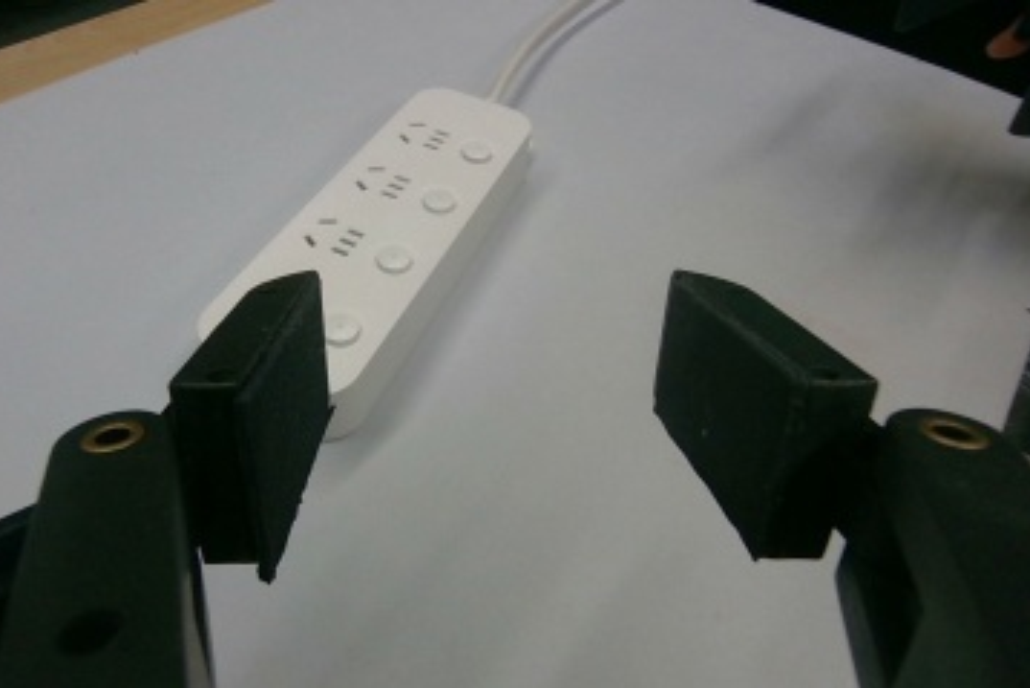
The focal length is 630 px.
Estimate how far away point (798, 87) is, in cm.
42.9
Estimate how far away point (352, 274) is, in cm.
25.7
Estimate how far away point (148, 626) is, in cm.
5.0
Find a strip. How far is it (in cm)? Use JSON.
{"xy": [392, 237], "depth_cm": 27.2}
